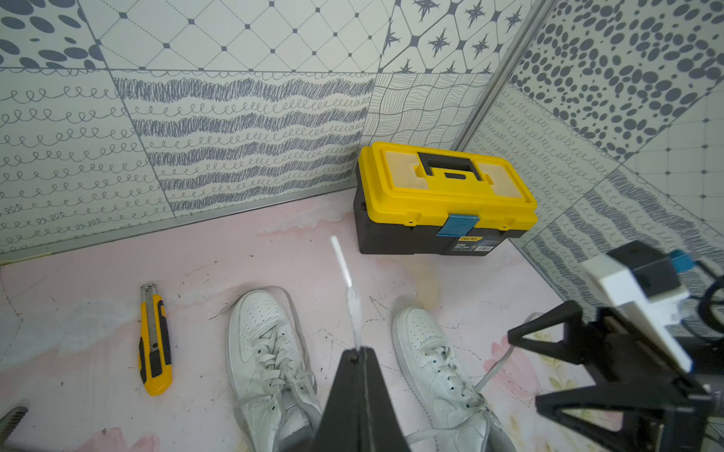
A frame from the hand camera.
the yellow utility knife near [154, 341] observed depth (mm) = 366
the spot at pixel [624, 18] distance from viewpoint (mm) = 482
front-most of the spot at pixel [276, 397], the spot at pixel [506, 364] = spot at pixel [276, 397]
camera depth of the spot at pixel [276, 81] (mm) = 428
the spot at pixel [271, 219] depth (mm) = 558
